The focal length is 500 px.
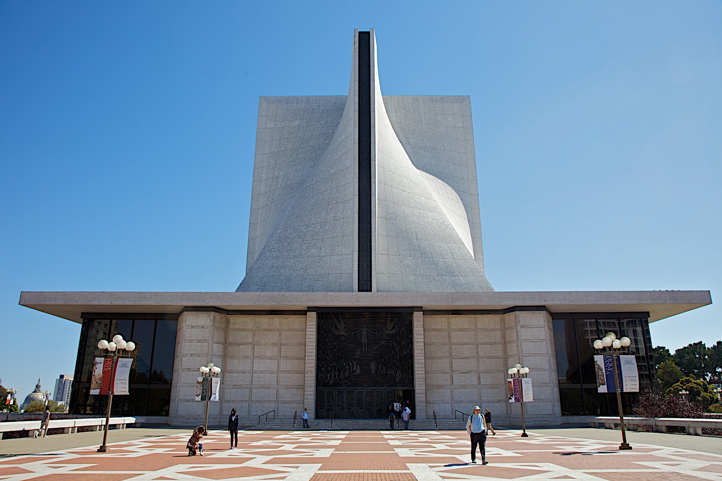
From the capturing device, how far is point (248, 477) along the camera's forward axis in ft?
28.9

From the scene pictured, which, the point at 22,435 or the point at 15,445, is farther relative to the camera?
the point at 22,435

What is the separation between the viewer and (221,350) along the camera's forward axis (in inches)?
978

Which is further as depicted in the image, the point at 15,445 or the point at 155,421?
the point at 155,421

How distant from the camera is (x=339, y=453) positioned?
1258cm

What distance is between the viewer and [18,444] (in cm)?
1491

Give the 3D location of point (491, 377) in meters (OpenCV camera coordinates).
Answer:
(6.53, 6.90, 24.94)

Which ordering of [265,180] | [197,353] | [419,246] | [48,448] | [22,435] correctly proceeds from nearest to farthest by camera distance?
1. [48,448]
2. [22,435]
3. [197,353]
4. [419,246]
5. [265,180]

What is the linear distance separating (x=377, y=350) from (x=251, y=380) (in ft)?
21.3

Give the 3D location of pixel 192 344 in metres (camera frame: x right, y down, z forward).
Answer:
(-8.15, 5.05, 24.02)

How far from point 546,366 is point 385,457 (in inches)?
577

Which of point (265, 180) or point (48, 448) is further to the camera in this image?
point (265, 180)

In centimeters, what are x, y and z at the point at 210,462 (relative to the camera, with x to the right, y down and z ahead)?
(-334, 492, 1102)

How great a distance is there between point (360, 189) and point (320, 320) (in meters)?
8.79

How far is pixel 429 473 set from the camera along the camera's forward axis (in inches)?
359

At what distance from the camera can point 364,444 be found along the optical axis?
49.5ft

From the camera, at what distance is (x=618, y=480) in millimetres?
8172

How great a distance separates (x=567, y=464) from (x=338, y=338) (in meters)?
16.0

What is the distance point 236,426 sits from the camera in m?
13.9

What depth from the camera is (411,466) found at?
393 inches

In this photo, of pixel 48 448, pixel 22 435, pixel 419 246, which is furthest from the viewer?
pixel 419 246

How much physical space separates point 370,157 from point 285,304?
37.0 ft

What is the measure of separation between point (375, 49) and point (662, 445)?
28.8 metres
